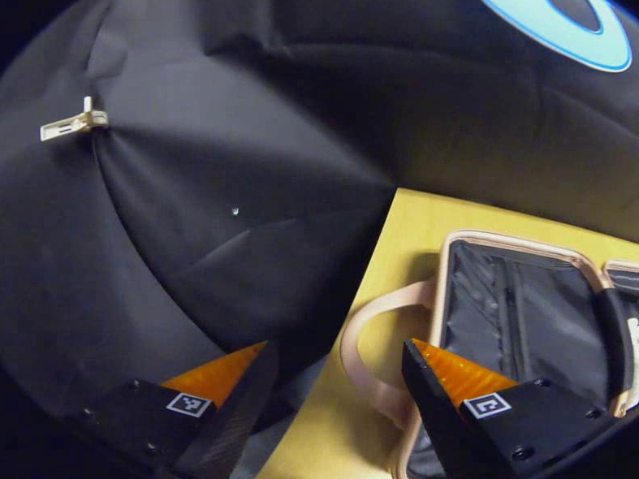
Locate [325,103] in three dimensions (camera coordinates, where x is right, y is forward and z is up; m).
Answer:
(0.004, 0.330, 0.224)

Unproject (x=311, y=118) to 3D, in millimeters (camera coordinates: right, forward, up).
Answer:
(-15, 352, 205)

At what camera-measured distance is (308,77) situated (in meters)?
0.294

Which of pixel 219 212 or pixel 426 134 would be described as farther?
pixel 219 212

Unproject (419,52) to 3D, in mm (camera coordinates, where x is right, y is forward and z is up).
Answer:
(111, 210, 247)

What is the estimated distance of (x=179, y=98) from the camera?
0.290 meters

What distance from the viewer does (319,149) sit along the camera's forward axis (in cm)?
38.8

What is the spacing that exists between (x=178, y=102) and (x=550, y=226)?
0.676 m

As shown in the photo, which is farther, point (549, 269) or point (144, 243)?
point (144, 243)

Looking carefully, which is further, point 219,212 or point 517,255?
point 219,212

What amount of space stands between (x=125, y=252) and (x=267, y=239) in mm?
277

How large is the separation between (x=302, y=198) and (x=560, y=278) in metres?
0.434

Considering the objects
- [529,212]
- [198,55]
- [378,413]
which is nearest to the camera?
[378,413]

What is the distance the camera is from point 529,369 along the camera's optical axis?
16.1cm

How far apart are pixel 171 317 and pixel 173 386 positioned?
1.229 feet

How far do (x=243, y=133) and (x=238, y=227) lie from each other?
199 millimetres

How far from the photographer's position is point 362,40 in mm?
221

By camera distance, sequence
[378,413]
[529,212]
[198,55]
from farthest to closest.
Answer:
[529,212], [198,55], [378,413]

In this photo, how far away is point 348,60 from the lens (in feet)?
0.830

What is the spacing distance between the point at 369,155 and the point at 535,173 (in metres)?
0.272

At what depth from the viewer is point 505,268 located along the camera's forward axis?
0.245m

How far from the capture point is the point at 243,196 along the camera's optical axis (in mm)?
428

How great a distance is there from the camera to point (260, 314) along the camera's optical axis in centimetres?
48.1
